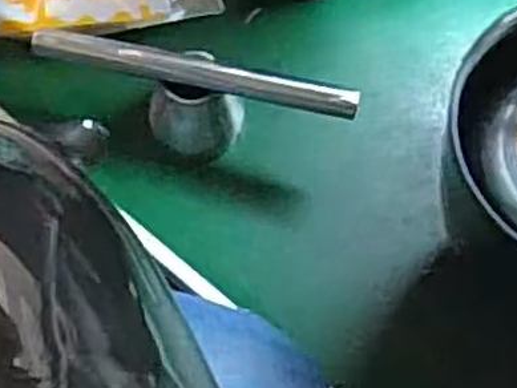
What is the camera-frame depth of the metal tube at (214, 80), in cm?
53.7
